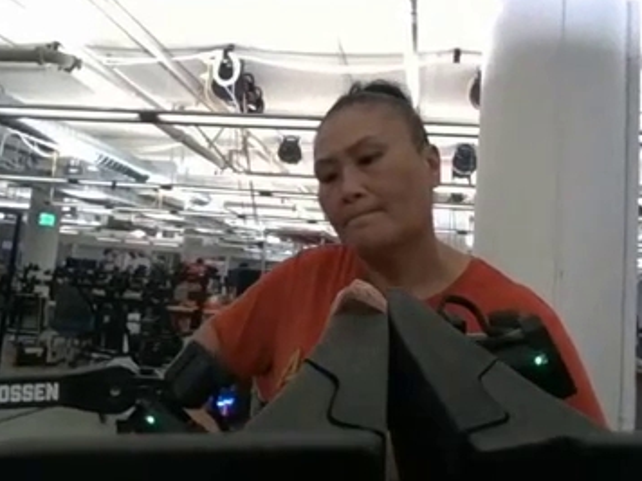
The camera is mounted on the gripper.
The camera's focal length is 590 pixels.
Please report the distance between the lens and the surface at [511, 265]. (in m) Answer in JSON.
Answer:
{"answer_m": 2.388}
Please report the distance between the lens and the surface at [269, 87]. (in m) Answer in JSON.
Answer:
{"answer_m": 4.623}
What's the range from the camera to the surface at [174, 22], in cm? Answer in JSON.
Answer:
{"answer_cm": 383.1}
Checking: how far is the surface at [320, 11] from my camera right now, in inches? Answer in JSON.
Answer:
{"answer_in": 137.4}
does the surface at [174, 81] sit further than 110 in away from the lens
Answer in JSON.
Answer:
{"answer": true}
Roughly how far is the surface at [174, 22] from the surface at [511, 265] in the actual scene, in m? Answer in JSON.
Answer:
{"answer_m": 2.755}
